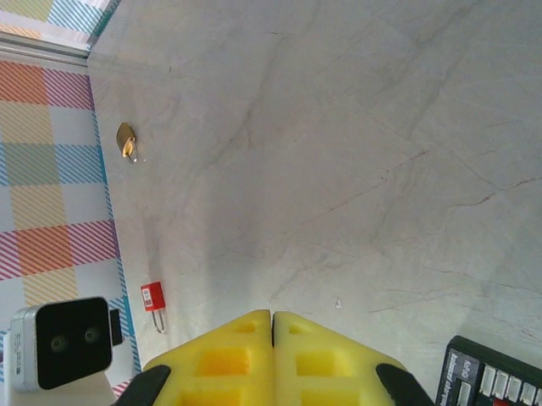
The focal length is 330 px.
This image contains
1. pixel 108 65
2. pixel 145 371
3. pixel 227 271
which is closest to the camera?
pixel 145 371

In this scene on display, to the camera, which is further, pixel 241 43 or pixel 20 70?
pixel 20 70

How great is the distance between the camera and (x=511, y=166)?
0.216 meters

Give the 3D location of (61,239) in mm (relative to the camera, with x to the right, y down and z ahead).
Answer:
(-420, 73, 674)

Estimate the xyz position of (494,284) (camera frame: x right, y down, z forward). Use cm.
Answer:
(15.8, 5.6, 22.8)

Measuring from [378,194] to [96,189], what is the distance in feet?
2.176

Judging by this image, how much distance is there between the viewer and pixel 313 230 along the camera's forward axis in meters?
0.333

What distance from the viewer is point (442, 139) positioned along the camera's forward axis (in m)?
0.243

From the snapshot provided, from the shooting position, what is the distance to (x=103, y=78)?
0.670 meters

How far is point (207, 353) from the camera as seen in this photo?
71 millimetres

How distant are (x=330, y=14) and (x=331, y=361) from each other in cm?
30.9

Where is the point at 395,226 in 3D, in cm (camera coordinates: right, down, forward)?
(10.6, 1.8, 27.5)

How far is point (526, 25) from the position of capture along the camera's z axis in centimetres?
20.5

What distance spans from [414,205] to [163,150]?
1.303 ft

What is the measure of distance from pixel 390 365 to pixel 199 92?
43.9 centimetres

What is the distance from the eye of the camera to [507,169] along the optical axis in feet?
0.714

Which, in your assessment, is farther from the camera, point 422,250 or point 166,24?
point 166,24

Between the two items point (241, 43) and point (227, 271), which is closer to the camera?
point (241, 43)

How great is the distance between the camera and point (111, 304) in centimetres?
71.2

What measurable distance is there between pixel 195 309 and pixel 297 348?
46.5cm

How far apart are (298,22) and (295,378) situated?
1.110ft

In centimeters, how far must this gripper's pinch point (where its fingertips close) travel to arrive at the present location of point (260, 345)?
2.2

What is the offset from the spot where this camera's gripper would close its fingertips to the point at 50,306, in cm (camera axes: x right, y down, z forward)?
(-11.4, 1.8, 7.8)

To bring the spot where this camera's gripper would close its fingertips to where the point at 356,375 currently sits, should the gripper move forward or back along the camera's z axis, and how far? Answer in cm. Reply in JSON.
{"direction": "back", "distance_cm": 3.2}

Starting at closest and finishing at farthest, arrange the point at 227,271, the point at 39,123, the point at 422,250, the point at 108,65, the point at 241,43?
the point at 422,250, the point at 241,43, the point at 227,271, the point at 108,65, the point at 39,123

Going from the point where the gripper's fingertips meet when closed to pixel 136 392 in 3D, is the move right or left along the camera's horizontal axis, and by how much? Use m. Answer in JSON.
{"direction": "left", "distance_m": 0.024}

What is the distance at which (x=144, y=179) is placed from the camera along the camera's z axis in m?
0.582
